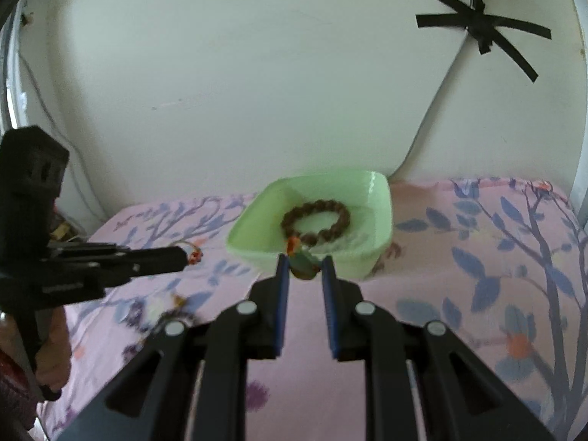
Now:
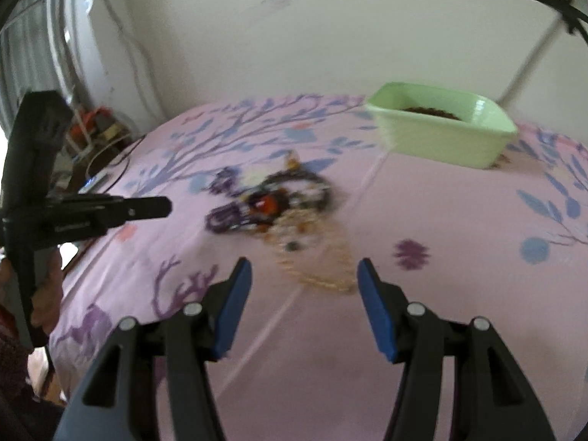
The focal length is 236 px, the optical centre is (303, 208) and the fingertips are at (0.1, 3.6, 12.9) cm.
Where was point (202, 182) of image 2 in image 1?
[121, 312]
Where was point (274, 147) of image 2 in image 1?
[172, 276]
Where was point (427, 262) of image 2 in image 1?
[266, 402]
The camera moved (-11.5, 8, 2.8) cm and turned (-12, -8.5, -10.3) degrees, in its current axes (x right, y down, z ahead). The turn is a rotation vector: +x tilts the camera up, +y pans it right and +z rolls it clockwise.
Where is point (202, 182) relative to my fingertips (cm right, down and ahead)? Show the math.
Match in image 1: (121, 312)
Lens distortion: too large to triangulate
Depth ≈ 27.0 cm
Right of the camera ≈ -12.5 cm
Down from the camera ≈ -3.3 cm
Offset = (right, down, depth) − fingertips = (-12.5, -3.3, 27.0) − (0.1, 3.6, 12.9) = (-12.6, -6.9, 14.1) cm
If I closed now, would that point be between the fingertips? no
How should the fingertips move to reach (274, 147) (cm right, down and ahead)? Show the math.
Match in image 1: (172, 276)
Lens distortion: too large to triangulate
Depth ≈ 29.9 cm
Right of the camera ≈ -3.8 cm
Down from the camera ≈ -7.9 cm
Offset = (right, down, depth) − fingertips = (-3.8, -7.9, 29.9) − (0.1, 3.6, 12.9) = (-3.9, -11.5, 17.0) cm
If I closed now, would that point be between the fingertips? no
